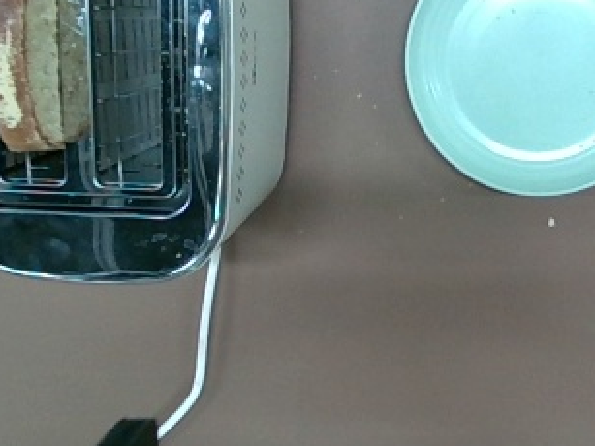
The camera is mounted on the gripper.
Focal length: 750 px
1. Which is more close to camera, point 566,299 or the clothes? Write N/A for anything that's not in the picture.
N/A
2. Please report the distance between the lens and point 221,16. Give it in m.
0.390
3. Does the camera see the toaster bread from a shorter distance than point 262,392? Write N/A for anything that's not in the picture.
yes
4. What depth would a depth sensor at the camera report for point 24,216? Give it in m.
0.435
